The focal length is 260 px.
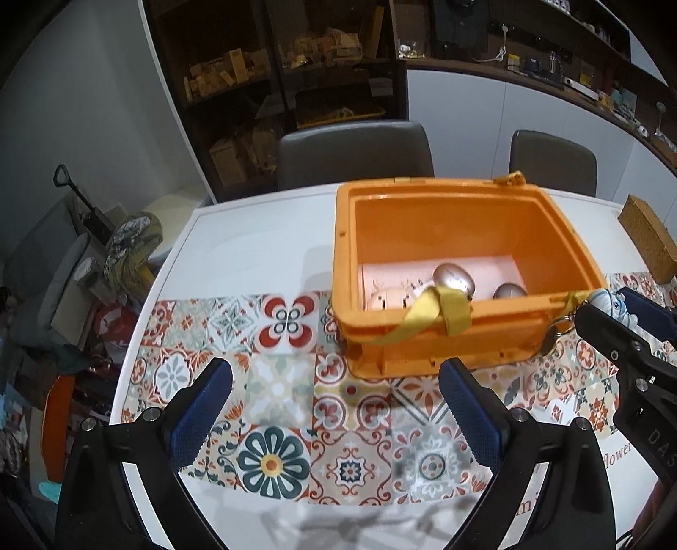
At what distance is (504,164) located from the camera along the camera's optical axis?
0.844 metres

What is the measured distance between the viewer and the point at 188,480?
234 mm

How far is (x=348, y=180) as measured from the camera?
1.949 feet

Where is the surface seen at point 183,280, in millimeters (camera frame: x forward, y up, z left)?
(455, 14, 303)

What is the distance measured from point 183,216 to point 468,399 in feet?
4.428

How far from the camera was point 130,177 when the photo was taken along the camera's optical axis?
1166 millimetres

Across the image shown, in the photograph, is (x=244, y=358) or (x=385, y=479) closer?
(x=385, y=479)

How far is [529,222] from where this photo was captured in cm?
29.3

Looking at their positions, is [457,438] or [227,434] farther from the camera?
[227,434]

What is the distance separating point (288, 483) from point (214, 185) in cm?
117.5

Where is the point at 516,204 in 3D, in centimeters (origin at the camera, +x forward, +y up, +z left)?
(28.1, 11.4, -24.7)

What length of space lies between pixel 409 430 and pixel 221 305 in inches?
13.29

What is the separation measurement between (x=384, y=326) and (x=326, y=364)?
0.524 ft

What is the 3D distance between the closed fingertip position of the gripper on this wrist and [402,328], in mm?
72

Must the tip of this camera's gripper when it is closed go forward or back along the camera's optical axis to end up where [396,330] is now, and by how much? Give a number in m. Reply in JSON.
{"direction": "forward", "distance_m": 0.054}

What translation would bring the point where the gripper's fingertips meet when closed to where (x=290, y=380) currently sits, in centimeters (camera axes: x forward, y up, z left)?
(18.4, -8.3, 5.7)

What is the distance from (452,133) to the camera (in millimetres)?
764

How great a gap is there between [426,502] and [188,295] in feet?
1.604

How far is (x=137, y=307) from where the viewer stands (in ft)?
4.290

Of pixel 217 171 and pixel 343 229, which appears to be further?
pixel 217 171

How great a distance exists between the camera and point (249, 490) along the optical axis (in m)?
0.229

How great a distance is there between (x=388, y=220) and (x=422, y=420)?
250 millimetres

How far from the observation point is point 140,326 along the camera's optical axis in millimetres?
396

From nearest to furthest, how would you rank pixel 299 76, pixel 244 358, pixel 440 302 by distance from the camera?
pixel 440 302 → pixel 244 358 → pixel 299 76

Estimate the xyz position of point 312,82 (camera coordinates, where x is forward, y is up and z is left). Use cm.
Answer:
(103.7, 106.6, 12.0)

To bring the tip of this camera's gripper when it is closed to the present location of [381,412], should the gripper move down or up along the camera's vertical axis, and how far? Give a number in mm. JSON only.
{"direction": "down", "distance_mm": 109}

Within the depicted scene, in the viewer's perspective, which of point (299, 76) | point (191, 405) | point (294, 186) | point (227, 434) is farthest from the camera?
point (299, 76)
